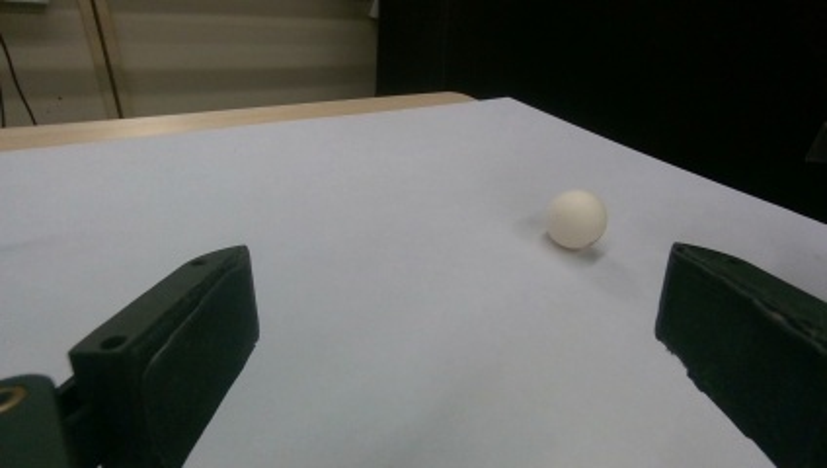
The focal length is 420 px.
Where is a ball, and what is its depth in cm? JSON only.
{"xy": [574, 219], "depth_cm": 27.1}
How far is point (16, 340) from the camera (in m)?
0.173
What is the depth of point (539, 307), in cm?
23.8
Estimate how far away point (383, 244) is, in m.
0.265
